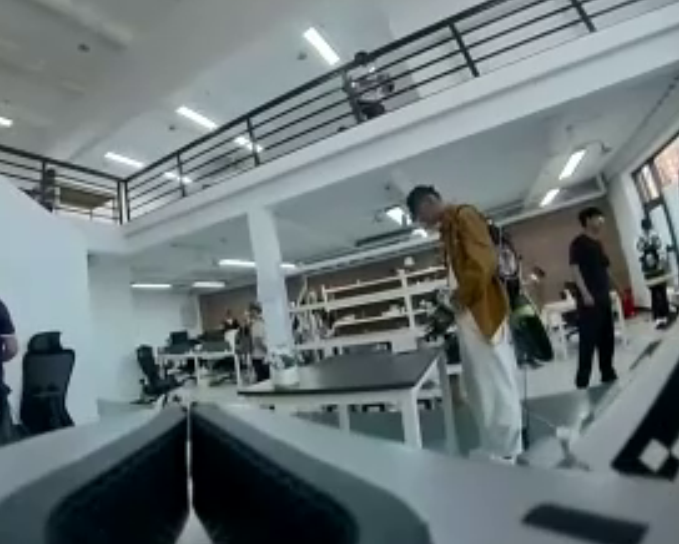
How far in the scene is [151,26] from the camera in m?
5.22

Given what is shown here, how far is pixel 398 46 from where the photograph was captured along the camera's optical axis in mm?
4013

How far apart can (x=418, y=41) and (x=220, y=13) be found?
317.1 centimetres

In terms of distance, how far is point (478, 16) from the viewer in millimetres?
3991

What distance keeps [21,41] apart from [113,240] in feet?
13.35

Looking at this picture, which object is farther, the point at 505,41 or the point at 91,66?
the point at 91,66

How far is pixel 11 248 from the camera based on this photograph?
7.352ft

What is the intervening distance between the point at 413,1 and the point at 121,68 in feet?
17.02

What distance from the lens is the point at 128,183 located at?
5791 mm

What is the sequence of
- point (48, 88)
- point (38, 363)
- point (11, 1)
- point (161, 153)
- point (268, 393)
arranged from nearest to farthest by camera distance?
point (268, 393), point (38, 363), point (11, 1), point (48, 88), point (161, 153)

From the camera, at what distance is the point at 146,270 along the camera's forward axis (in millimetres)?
6132

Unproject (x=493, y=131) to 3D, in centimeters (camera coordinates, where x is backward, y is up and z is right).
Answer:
(-377.0, 132.7, 158.2)

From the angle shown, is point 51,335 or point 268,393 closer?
point 268,393

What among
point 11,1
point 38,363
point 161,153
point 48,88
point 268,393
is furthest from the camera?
point 161,153

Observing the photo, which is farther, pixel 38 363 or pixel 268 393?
pixel 38 363

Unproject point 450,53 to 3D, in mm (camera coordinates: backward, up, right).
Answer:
(-3889, 2264, 1333)

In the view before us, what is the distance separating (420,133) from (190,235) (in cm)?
340.0

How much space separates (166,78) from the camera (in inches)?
216.95

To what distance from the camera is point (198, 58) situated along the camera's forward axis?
5.31 metres

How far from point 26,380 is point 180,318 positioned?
436.1 cm

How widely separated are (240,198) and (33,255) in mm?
2644

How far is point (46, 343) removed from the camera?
7.365ft

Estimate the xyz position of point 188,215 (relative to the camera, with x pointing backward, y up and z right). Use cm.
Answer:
(-485.6, 75.9, -202.7)
